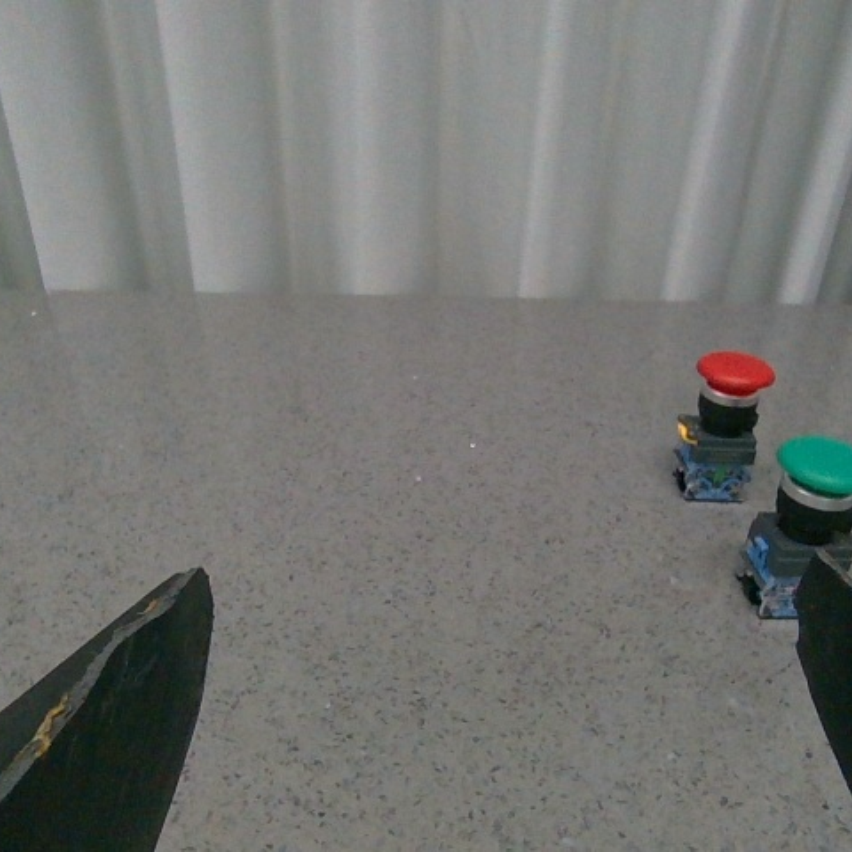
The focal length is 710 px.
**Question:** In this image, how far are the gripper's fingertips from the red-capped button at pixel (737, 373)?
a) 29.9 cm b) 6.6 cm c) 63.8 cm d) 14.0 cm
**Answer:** a

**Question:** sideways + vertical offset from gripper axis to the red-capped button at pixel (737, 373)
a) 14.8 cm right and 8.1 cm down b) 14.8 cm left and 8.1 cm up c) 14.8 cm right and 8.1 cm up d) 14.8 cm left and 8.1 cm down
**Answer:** a

